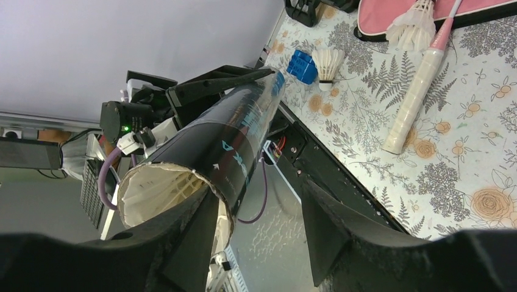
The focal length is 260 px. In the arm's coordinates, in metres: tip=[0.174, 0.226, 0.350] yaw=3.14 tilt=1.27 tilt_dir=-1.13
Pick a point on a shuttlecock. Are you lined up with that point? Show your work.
Shuttlecock: at (164, 182)
Going straight down, the gripper lands at: (474, 186)
Offset right in the picture ~ -0.035 m
Offset up in the picture ~ 0.000 m
Picture right, in the arm's axes = (cos(yaw), sin(yaw)) = (cos(3.14), sin(3.14)) = (-1.000, 0.002)
Picture up, in the arm's axes = (-sin(yaw), cos(yaw)) = (-0.002, -1.000)
Move = offset right * picture right + offset up * picture up = -0.035 * (-1.000, 0.002) + 0.000 * (-0.002, -1.000) = (0.035, 0.000) m
New position = tip + move = (0.174, 0.226) + (0.035, 0.000) = (0.209, 0.226) m
Length of the move = sqrt(0.035**2 + 0.000**2) = 0.035 m
Lined up (within 0.02 m)? 0.035 >= 0.02, so no
